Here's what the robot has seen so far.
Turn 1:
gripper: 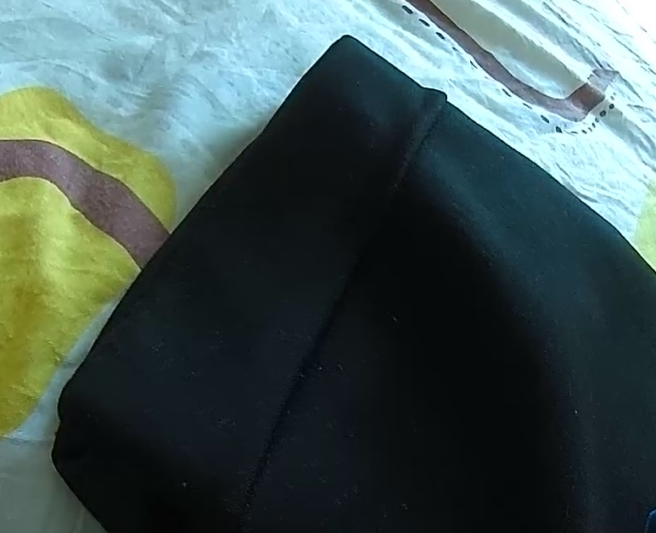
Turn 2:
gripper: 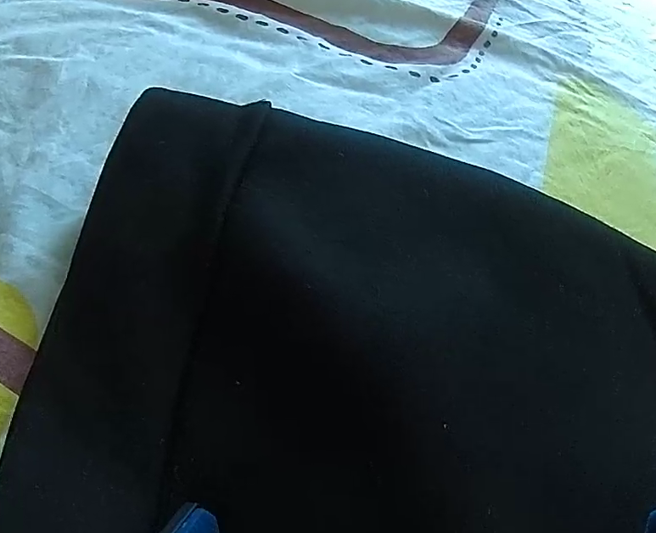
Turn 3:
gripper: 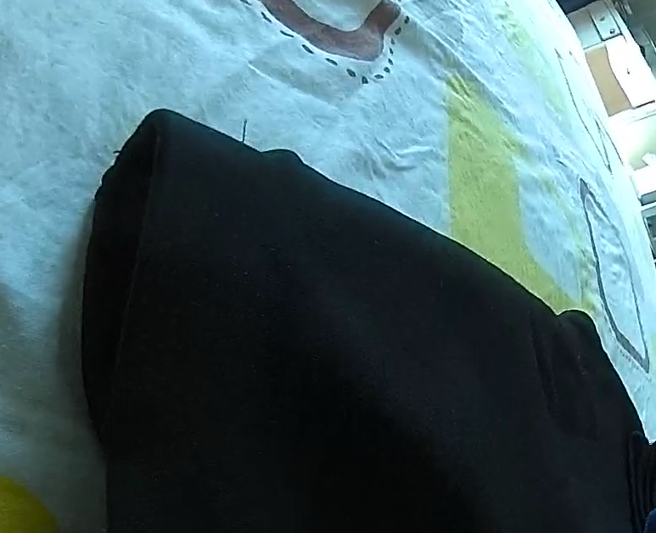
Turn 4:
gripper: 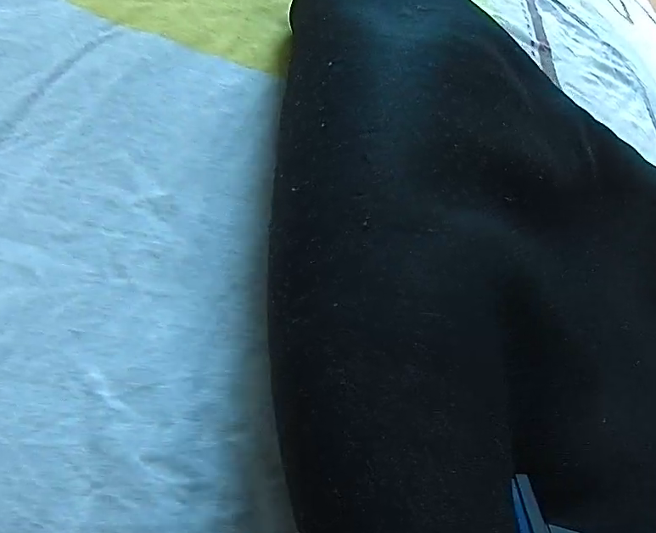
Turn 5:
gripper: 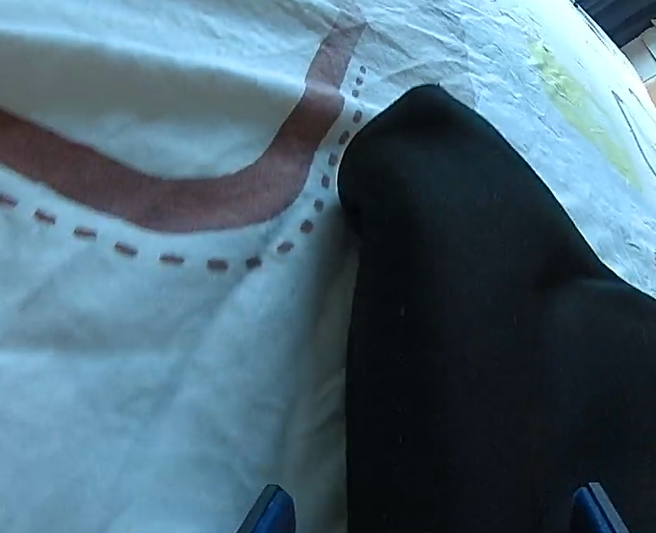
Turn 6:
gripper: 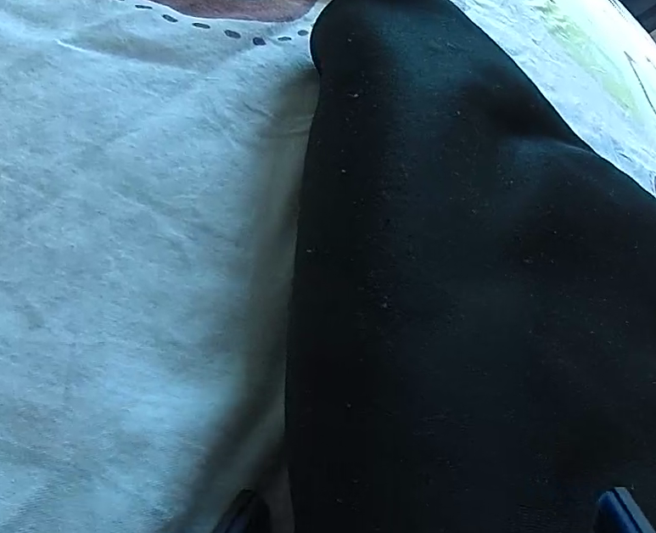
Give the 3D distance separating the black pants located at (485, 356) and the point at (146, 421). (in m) around 0.074 m
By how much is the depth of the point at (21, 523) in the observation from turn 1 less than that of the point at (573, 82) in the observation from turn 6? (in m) 0.331 m
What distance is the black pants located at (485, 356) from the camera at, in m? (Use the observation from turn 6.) around 0.109 m
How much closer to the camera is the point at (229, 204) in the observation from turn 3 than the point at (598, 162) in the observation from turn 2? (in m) 0.154 m
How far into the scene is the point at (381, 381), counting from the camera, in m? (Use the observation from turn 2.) around 0.108 m
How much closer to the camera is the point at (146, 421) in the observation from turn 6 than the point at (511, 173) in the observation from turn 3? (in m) 0.233 m
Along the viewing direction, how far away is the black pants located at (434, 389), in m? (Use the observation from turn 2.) around 0.110 m
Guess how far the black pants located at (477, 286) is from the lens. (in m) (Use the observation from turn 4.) around 0.124 m
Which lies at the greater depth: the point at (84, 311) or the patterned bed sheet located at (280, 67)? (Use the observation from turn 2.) the patterned bed sheet located at (280, 67)
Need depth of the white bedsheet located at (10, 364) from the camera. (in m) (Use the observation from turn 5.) around 0.091 m
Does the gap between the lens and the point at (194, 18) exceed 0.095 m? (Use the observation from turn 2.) yes
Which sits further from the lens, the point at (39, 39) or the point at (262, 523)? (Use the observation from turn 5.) the point at (39, 39)
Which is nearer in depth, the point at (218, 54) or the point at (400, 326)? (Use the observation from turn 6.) the point at (400, 326)
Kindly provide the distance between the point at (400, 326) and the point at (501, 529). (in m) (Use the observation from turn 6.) around 0.046 m
